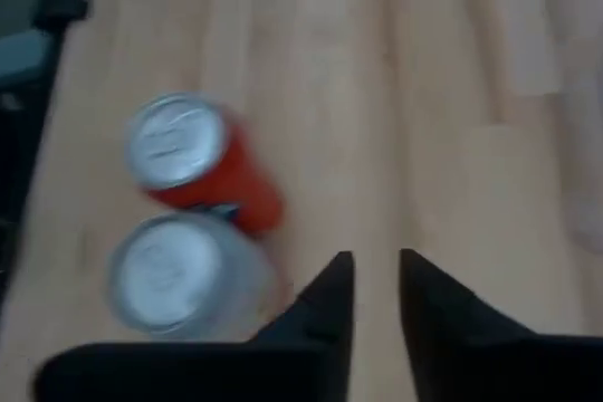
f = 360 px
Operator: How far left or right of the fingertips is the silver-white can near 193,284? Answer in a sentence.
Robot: Centering the tool tip on the silver-white can near 193,284 calls for a sideways translation of 7.2 cm to the left.
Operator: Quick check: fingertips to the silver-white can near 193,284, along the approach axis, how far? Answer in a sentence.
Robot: Looking down the gripper's axis, the fingertips are behind the silver-white can near 193,284 by 4.0 cm.
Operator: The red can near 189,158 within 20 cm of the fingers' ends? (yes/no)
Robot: Yes
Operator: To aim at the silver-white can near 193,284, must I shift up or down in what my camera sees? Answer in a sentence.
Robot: To line up on the silver-white can near 193,284, the camera view shows the gripper should go down.
